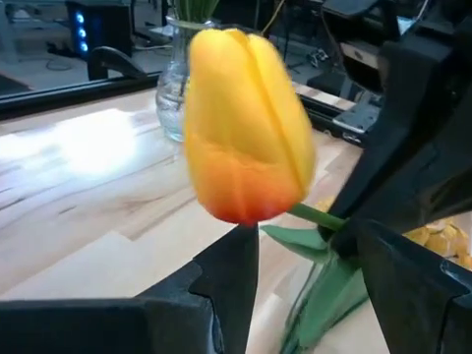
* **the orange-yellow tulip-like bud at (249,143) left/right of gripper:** Left.
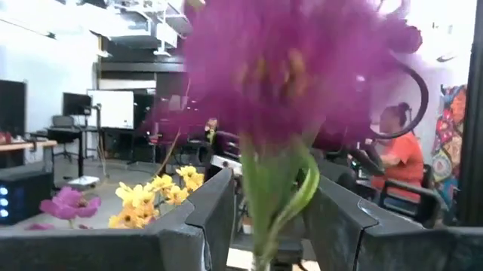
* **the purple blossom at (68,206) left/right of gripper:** Left.
